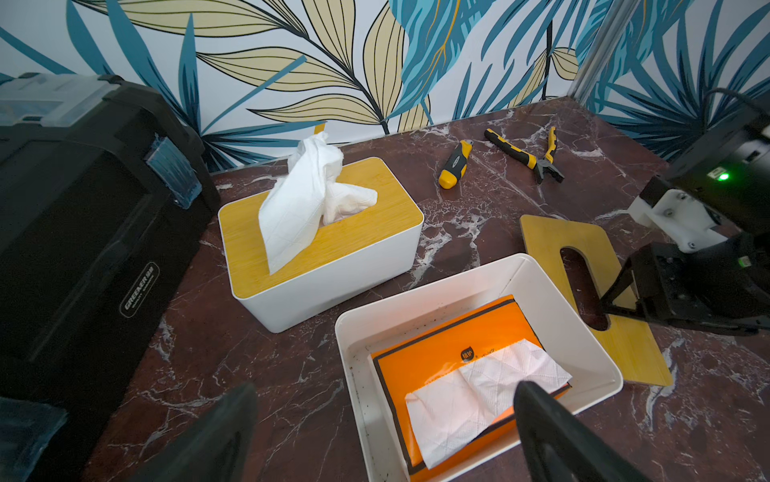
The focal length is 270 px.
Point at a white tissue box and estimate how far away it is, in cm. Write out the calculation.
Position in the image: (362, 250)
Edges: (228, 275), (422, 213)
Span in pixels = sqrt((422 - 228)^2 + (275 - 213)^2) = 204 px
Physical span: about 21.1 cm
Depth = focal length * physical span / span in pixels = 270 * 21.1 / 204 = 27.9 cm
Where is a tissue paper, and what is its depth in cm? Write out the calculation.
Position in the image: (461, 402)
Edges: (414, 434), (545, 352)
Span in pixels = sqrt((545 - 414)^2 + (434 - 352)^2) = 155 px
Physical span: about 13.0 cm
Depth = focal length * physical span / span in pixels = 270 * 13.0 / 155 = 22.6 cm
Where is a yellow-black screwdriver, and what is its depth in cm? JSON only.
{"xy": [455, 166], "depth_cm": 47.9}
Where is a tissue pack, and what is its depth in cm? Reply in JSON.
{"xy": [415, 362], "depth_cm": 23.3}
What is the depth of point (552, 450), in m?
0.08
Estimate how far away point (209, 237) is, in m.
0.41
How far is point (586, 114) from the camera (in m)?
0.64
